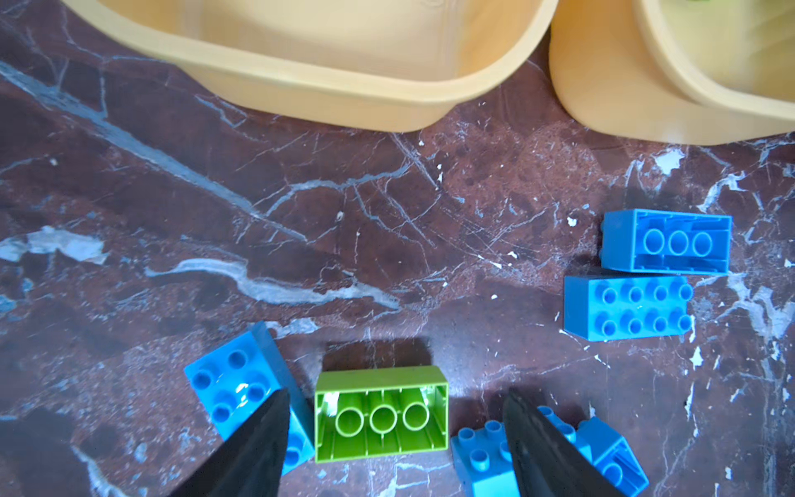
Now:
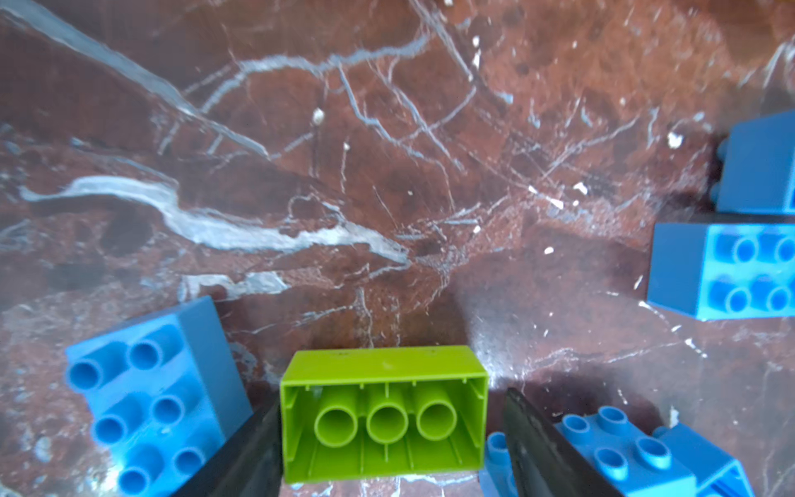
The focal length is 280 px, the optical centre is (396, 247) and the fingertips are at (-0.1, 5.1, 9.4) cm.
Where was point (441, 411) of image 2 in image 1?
[419, 409]
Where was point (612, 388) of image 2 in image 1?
[546, 393]
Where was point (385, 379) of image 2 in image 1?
[381, 388]
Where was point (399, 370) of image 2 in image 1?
[390, 381]
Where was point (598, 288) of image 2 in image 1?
[530, 321]
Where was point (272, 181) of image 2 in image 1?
[309, 258]
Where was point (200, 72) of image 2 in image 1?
[265, 192]
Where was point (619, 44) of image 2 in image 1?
[530, 164]
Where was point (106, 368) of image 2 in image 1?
[214, 373]
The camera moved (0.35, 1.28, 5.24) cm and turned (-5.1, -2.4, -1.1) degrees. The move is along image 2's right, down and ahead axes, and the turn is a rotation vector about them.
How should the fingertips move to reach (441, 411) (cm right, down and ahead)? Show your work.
Same point in image 1: (419, 409)
Lens distortion: small, but non-square pixels can throw off triangulation
Depth ≈ 9.1 cm
Right of the camera ≈ 1.5 cm
Down from the camera ≈ 5.0 cm
Offset = (right, down, depth) - fingertips = (1.5, 5.0, 9.1) - (-0.1, 5.1, 9.4) = (1.6, -0.1, -0.3) cm
If I closed now, would that point be between the fingertips? yes
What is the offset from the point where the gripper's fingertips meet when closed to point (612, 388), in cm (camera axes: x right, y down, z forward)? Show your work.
Same point in image 1: (546, 393)
Lens distortion: small
Corrected for the turn = (546, 393) rotated by (5.1, 2.4, 1.1) degrees = (552, 368)
Shift in x = 552 - 612 = -60 px
Pixels from centre = 552 - 396 = 156 px
Depth = (focal length * move right - pixels from centre * move ahead) / shift = (280 * 0.35 - 156 * 5.24) / (-60) = (98 - 817.44) / (-60) = -719.44 / (-60) = 12.0 cm
Right of the camera ≈ 9.3 cm
Down from the camera ≈ 5.7 cm
Offset = (right, down, depth) - fingertips = (9.3, 5.7, 12.0) - (-0.1, 5.1, 9.4) = (9.4, 0.6, 2.6) cm
If I closed now, would that point be between the fingertips? no
